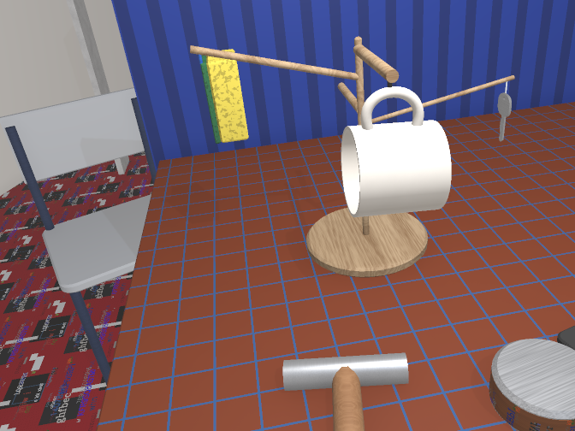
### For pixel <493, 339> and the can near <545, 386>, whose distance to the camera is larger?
Pixel <493, 339>

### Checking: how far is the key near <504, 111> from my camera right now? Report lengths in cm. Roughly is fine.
~60 centimeters

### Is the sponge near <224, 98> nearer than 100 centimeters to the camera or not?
Yes

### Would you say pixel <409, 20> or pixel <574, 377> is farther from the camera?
Pixel <409, 20>

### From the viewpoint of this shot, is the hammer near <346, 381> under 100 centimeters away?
Yes

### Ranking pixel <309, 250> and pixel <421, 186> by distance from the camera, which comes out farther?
Pixel <309, 250>

